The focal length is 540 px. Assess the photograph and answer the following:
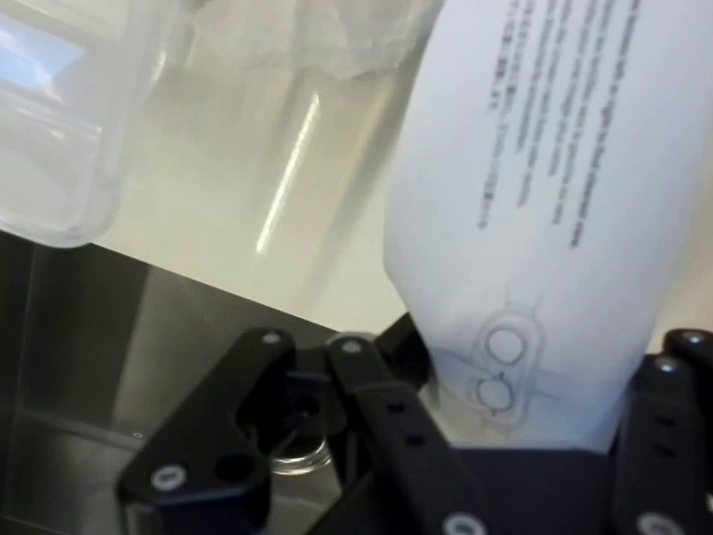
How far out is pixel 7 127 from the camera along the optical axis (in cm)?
16.7

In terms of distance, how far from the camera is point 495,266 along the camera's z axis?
0.109m

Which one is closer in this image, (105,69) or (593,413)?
(593,413)

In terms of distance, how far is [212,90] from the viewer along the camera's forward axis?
0.236 metres

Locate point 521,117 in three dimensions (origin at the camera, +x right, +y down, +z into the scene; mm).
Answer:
(29, -27, 100)

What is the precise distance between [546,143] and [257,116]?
16.9 cm

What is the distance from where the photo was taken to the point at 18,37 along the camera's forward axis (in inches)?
8.14

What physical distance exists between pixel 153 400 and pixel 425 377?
510 millimetres

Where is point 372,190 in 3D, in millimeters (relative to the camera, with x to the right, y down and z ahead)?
(7, -37, 260)

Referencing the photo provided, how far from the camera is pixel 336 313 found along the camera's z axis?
0.296 meters

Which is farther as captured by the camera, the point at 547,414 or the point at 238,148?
the point at 238,148

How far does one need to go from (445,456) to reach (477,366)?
0.136 feet

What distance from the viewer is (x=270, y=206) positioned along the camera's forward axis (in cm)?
26.5

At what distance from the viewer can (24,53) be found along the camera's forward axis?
0.199 meters

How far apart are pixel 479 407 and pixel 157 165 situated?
195 mm

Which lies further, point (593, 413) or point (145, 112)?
point (145, 112)

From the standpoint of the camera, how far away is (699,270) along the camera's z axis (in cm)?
27.6

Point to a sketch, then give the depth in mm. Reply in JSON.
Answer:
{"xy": [504, 363], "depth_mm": 121}
